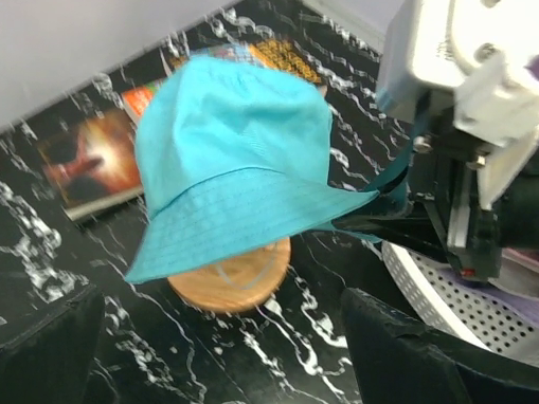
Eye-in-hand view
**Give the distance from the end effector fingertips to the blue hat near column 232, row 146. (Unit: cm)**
13.2 cm

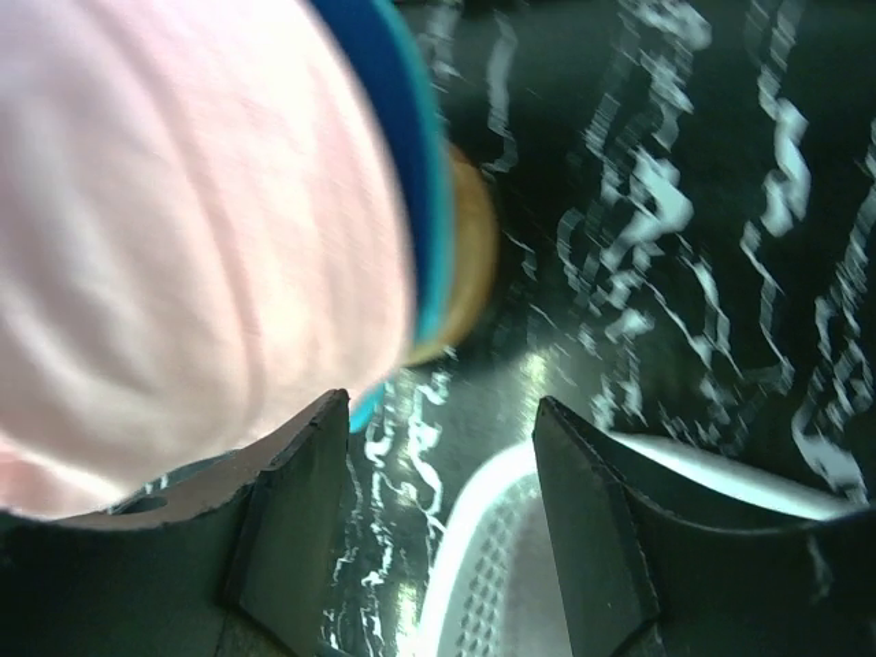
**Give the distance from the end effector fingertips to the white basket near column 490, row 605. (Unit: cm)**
16.8 cm

